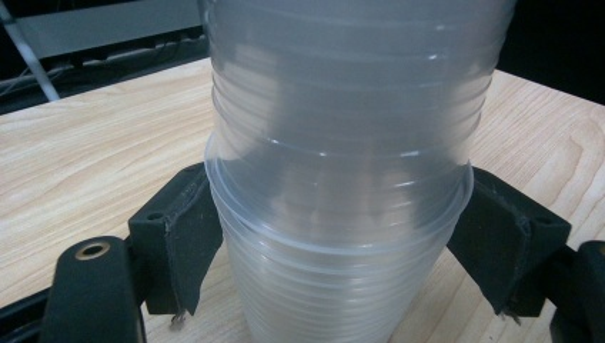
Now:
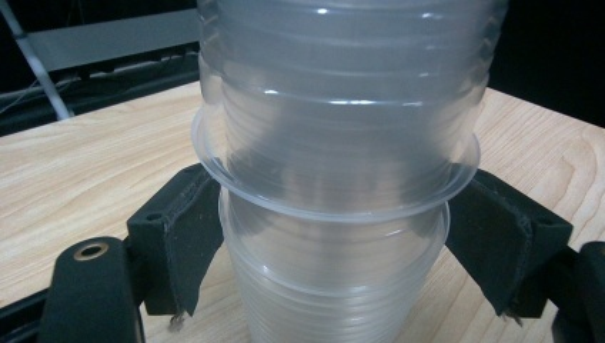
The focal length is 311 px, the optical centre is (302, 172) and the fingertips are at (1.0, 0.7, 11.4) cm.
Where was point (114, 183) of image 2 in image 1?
[103, 166]
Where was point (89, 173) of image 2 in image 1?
[76, 156]
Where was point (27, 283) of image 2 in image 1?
[9, 270]
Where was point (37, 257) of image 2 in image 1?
[20, 243]
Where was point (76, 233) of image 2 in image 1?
[62, 218]
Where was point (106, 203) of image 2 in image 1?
[94, 187]
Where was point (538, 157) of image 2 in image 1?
[545, 138]
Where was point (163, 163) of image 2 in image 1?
[154, 146]
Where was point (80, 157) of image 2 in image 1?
[67, 140]
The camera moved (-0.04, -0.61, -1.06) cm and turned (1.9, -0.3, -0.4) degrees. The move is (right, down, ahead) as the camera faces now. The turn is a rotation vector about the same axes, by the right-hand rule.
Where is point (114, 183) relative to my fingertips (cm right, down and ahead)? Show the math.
Same point in image 1: (103, 166)
Lens distortion: small
Without the rotation = (103, 166) rotated by (-1.9, 0.3, 0.4) degrees = (105, 175)
Parallax in x = 105 − 114 = -9 px, too small to triangulate
Depth by eye ≈ 24.1 cm
Right of the camera = (x − centre x) × depth ÷ focal length = (114 − 302) × 24.1 ÷ 311 = -14.6 cm
Down from the camera = (y − centre y) × depth ÷ focal length = (183 − 172) × 24.1 ÷ 311 = 0.9 cm
From the fingertips = (right, down, depth) − fingertips = (-14.6, 0.9, 24.1) − (1.0, 0.7, 11.4) = (-15.6, 0.2, 12.7) cm
Would the fingertips close on that exact spot? no
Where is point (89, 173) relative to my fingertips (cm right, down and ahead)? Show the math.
Same point in image 1: (76, 156)
Lens distortion: small
Without the rotation = (76, 156) rotated by (-1.9, 0.3, 0.4) degrees = (79, 165)
Parallax in x = 79 − 89 = -10 px
Pixels from centre = 79 − 302 = -223 px
Depth = (focal length × move right − pixels from centre × move ahead) ÷ parallax = (311 × (-0.04) − (-223) × (-1.06)) ÷ (-10) = (-12.44 − 236.38) ÷ (-10) = -248.82 ÷ (-10) = 24.9 cm
Right of the camera ≈ -17.3 cm
Down from the camera ≈ 0.1 cm
From the fingertips = (right, down, depth) − fingertips = (-17.3, 0.1, 24.9) − (1.0, 0.7, 11.4) = (-18.3, -0.6, 13.5) cm
Would the fingertips close on that exact spot? no
